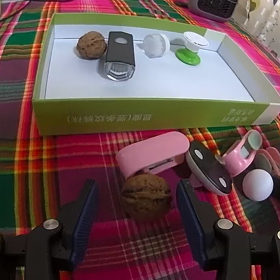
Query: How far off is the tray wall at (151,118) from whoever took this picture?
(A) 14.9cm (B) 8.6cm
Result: A
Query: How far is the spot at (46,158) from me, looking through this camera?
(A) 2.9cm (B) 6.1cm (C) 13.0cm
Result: C
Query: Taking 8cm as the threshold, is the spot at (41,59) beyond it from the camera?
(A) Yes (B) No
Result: A
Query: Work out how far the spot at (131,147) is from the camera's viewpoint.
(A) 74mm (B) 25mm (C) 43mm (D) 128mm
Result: D
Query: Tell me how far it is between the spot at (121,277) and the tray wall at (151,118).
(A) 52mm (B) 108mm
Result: B
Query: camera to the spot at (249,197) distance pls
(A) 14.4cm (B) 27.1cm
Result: A
